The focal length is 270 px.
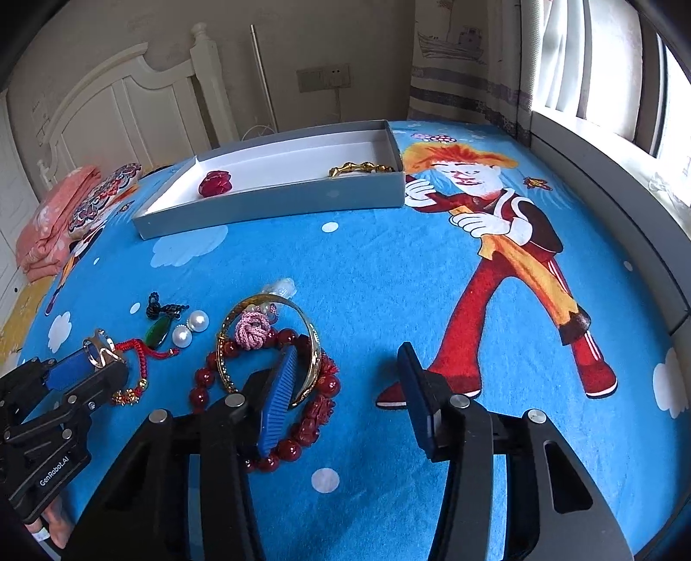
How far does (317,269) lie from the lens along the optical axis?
174 mm

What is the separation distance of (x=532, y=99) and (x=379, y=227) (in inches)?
13.17

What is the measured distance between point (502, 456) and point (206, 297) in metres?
0.202

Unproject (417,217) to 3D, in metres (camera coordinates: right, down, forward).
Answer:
(0.055, -0.053, 0.198)

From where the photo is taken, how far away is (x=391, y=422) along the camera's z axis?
4.24 inches

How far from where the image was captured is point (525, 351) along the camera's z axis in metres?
0.117

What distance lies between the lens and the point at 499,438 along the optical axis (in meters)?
0.062

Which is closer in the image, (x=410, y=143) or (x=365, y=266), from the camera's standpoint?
(x=365, y=266)

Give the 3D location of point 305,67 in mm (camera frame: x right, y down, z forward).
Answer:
(-136, -720, 657)

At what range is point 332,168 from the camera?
0.246 meters

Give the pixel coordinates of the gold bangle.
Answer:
(268,341)

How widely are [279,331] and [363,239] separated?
8.7 centimetres

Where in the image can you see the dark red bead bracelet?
[302, 427]

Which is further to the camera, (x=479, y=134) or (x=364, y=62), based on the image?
(x=364, y=62)

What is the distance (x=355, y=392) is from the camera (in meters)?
0.119

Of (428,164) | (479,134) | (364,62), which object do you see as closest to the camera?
(428,164)

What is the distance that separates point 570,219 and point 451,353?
0.197m

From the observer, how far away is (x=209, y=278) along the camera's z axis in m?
0.183

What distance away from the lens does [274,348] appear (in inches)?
5.47
